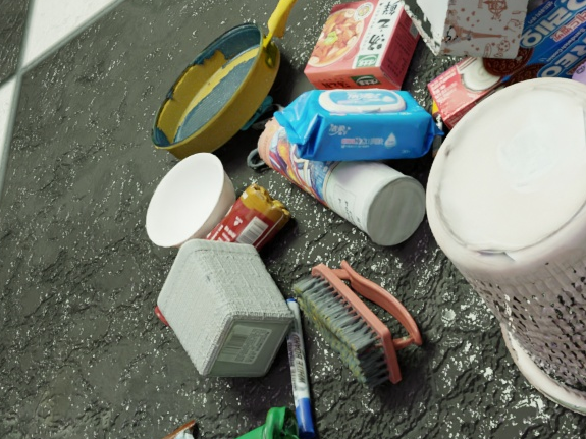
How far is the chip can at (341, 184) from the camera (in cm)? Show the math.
Edge pixels: (257, 142), (422, 221)
Real span parallel to the image plane ≈ 18.9 cm
Apparent span = √((422 − 257)² + (221 − 142)²) = 183 px
Focal length ≈ 940 px
Depth = focal length × real span / apparent span = 940 × 18.9 / 183 = 97.1 cm
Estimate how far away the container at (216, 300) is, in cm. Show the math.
Edge pixels: (224, 242), (224, 377)
Real span parallel to the image plane ≈ 13.5 cm
Apparent span = 377 − 242 = 135 px
Depth = focal length × real span / apparent span = 940 × 13.5 / 135 = 94.0 cm
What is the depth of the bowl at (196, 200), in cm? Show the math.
Edge pixels: (223, 166), (150, 240)
Real span parallel to the image plane ≈ 11.9 cm
Apparent span = √((223 − 150)² + (240 − 166)²) = 104 px
Depth = focal length × real span / apparent span = 940 × 11.9 / 104 = 107.6 cm
